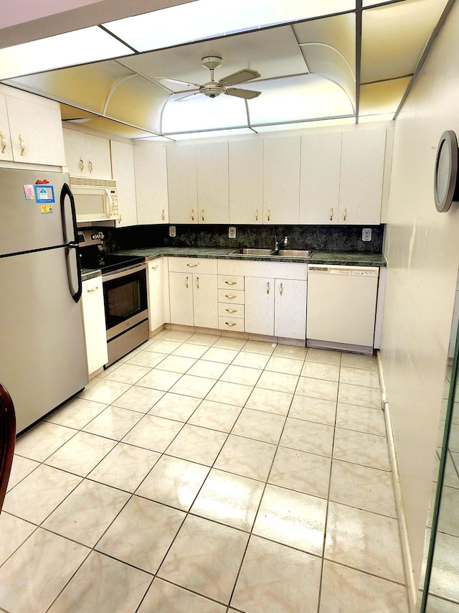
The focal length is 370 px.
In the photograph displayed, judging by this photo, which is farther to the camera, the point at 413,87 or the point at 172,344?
the point at 172,344

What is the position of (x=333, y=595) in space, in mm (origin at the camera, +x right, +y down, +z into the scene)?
(408, 1136, 1458)

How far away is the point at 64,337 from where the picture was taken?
272cm

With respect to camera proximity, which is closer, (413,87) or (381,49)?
(381,49)

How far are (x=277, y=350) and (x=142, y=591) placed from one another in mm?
2691

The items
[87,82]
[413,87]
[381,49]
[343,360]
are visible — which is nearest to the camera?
[381,49]

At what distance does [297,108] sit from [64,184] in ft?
7.06

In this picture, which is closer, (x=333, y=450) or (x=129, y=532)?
(x=129, y=532)

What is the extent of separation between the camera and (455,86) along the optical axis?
4.04 feet

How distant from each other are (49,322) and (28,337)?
0.61 ft

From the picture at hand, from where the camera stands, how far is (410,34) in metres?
1.75

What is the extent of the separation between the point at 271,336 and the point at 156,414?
1778mm

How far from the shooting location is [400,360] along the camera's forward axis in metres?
2.13

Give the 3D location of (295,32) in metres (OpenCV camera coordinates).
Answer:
(0.38, -1.56, 2.11)

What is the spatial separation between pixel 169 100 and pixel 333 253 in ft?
7.35

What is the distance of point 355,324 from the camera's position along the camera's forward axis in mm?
3670

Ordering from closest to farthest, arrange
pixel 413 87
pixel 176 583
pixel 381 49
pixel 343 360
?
1. pixel 176 583
2. pixel 381 49
3. pixel 413 87
4. pixel 343 360

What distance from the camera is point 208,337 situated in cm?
437

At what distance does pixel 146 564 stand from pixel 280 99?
346 centimetres

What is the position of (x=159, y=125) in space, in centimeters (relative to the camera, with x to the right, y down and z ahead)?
(-72, -187, 383)

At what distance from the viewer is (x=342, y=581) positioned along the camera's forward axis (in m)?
1.51

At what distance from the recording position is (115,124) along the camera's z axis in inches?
137

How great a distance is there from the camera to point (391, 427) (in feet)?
7.82
